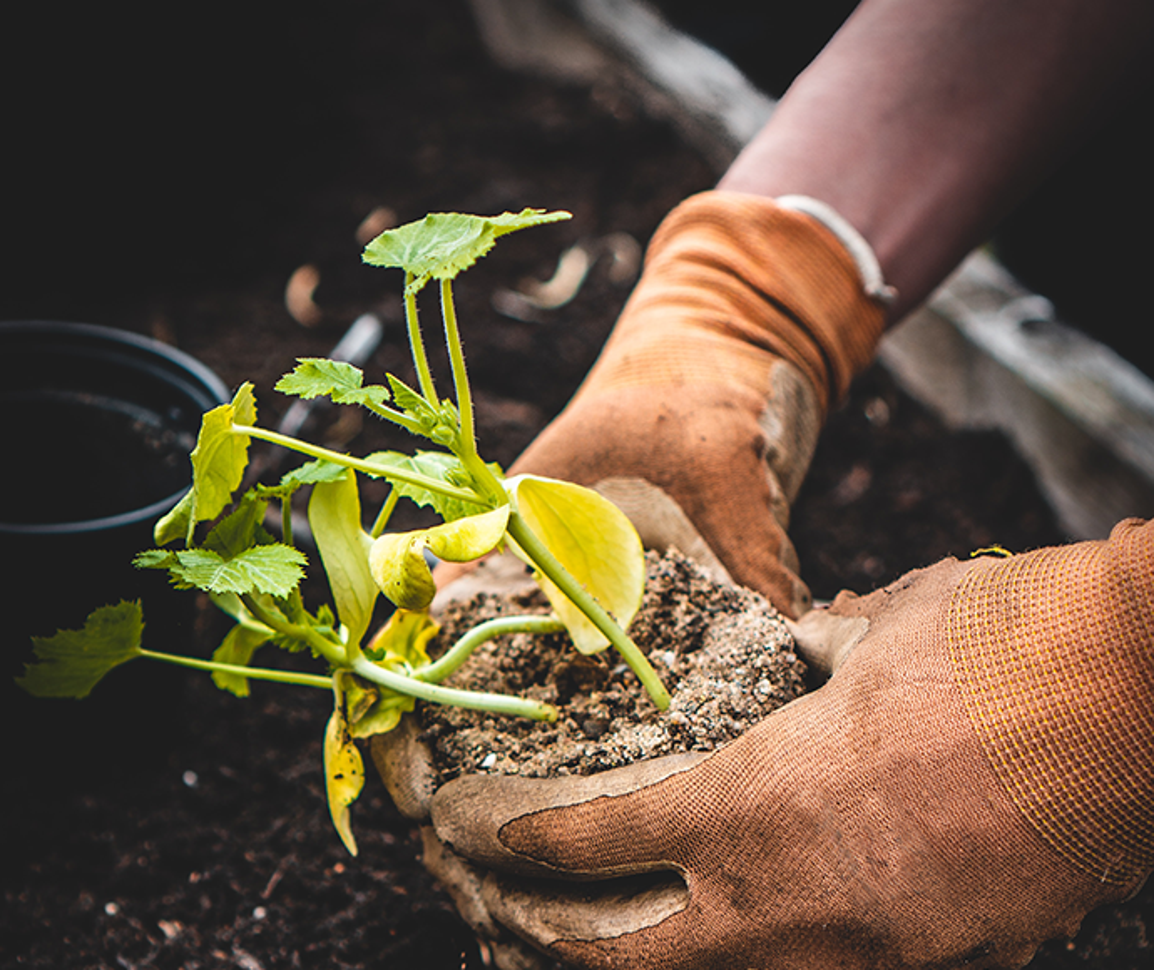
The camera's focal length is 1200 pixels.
Operator: Please identify which of the green stem seen at [357, 462] and the dirty glove seen at [721, 383] is nearest the camera. Answer in JSON.
Robot: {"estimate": "green stem"}
Operator: Order the soil clump and the glove cuff seen at [775, 281] by distance to the camera: which is closest? Answer in JSON.
Robot: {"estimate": "soil clump"}
Operator: Need the soil clump's length. (Unit: cm) Answer in JSON.
Robot: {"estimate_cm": 11.7}
